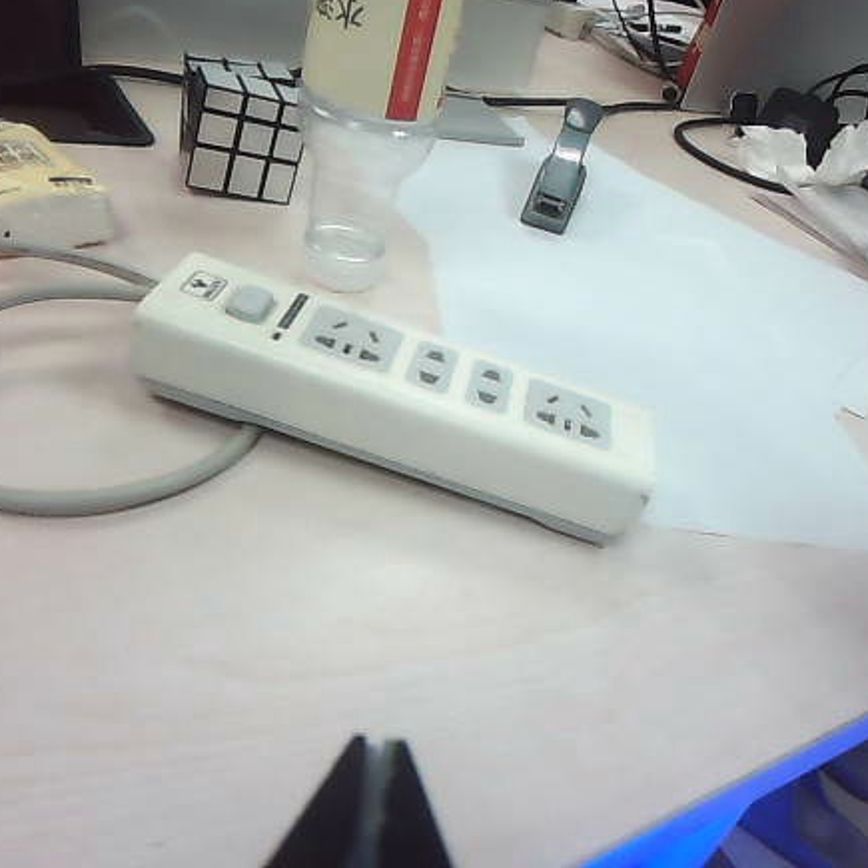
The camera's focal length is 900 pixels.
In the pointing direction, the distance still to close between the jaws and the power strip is 219 millimeters.
